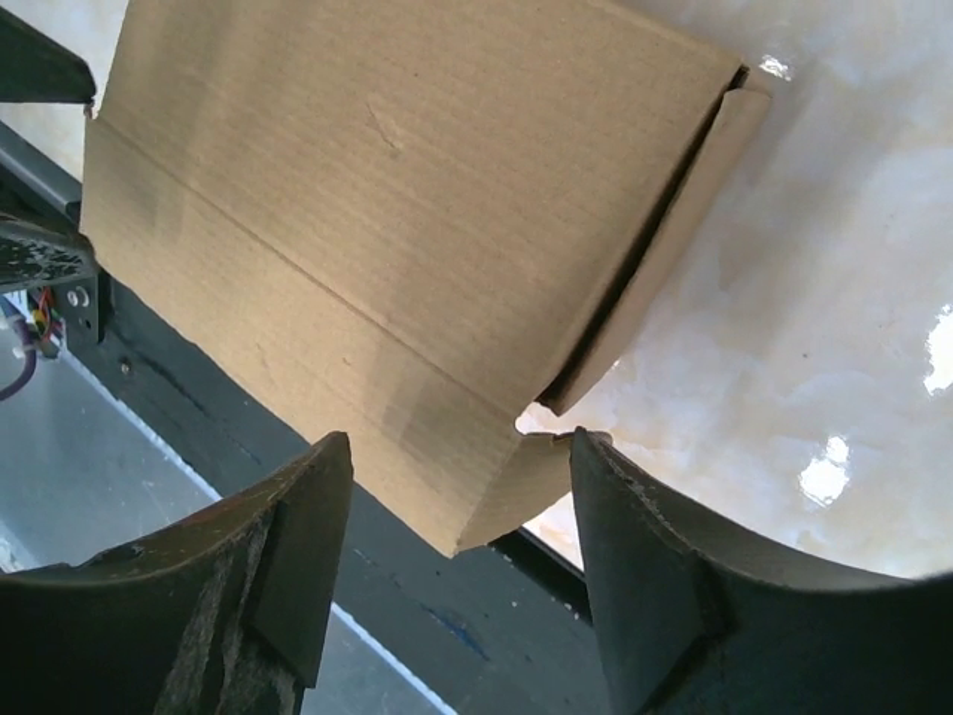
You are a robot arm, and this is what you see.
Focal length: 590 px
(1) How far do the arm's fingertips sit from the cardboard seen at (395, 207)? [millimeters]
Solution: 61
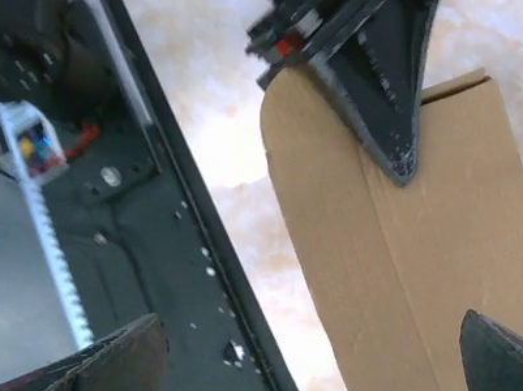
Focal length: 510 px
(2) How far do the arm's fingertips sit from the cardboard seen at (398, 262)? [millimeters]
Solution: 125
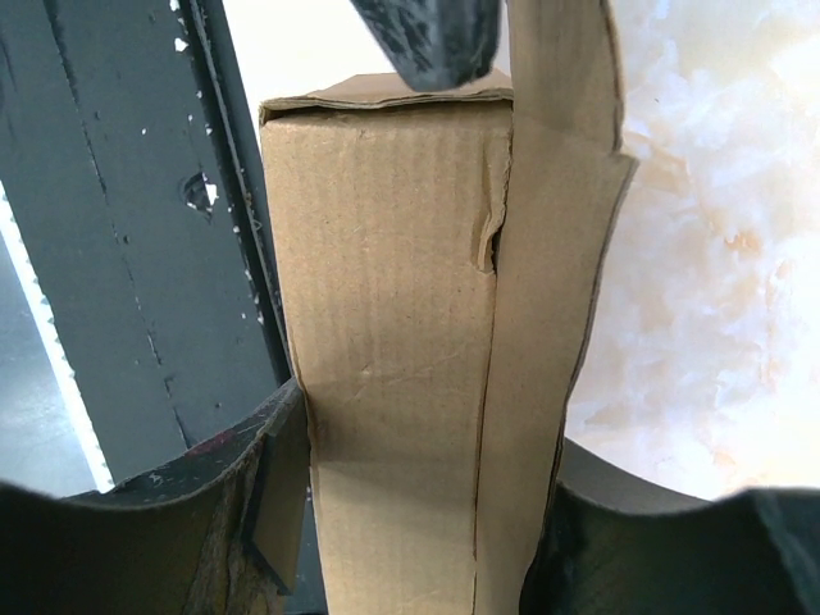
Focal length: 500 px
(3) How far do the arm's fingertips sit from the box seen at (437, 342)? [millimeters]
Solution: 44
